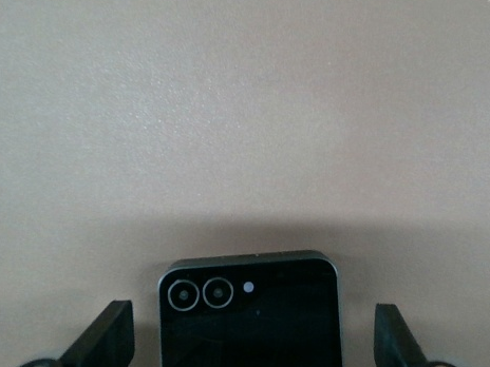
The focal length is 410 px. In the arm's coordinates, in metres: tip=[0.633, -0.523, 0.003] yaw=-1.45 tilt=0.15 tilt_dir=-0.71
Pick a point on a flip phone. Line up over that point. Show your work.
Flip phone: pixel (253, 340)
Spot straight below the gripper: (255, 312)
Offset right in the image ≈ -0.002 m
Offset up in the image ≈ -0.006 m
Image right, in the arm's axes = (cos(yaw), sin(yaw)) = (cos(-1.45), sin(-1.45)) = (0.121, -0.993)
Image up, in the arm's axes = (-sin(yaw), cos(yaw)) = (0.993, 0.121)
Move = offset right * image right + offset up * image up = -0.002 * (0.121, -0.993) + (-0.006) * (0.993, 0.121) = (-0.006, 0.001) m
New position = tip + move = (0.633, -0.523) + (-0.006, 0.001) = (0.627, -0.522) m
Distance to move = sqrt((-0.006)^2 + 0.001^2) = 0.006 m
Lined up already (within 0.02 m)? 0.006 < 0.02, so yes
